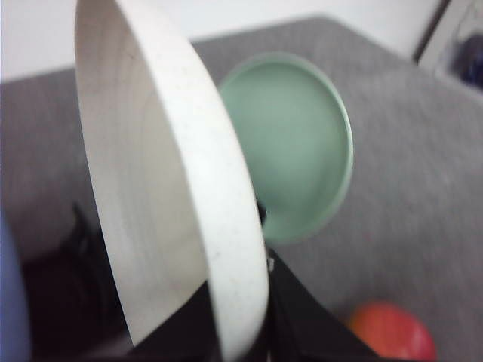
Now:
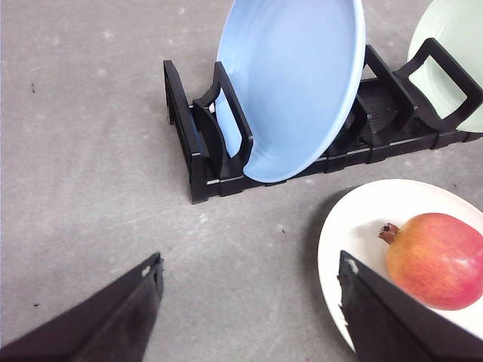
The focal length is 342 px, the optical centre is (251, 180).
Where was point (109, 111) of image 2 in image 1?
out of view
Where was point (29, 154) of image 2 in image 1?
out of view
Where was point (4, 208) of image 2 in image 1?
out of view
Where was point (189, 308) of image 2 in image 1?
out of view
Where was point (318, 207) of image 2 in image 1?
out of view
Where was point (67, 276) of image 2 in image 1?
out of view
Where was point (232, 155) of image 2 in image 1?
out of view
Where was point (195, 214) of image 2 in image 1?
out of view
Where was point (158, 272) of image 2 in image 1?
on the gripper
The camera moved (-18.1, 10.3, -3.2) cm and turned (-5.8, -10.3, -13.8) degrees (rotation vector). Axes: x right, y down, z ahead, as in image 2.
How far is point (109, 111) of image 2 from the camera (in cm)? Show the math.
Same point in image 1: out of view, so can't triangulate
Depth by eye ≈ 39.7 cm
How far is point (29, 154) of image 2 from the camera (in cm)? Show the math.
Same point in image 1: out of view, so can't triangulate
Depth by eye ≈ 35.2 cm
